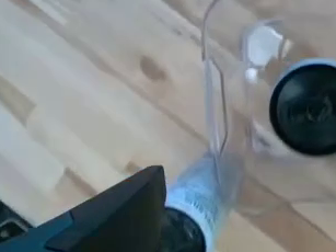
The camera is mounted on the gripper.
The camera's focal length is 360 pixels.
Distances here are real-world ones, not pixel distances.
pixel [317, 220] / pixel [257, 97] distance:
0.146 metres
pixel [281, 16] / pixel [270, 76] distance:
0.059 metres
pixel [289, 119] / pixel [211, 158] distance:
0.192 metres
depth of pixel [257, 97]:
0.355 metres
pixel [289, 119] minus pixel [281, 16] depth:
-0.140 metres
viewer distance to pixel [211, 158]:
0.379 metres
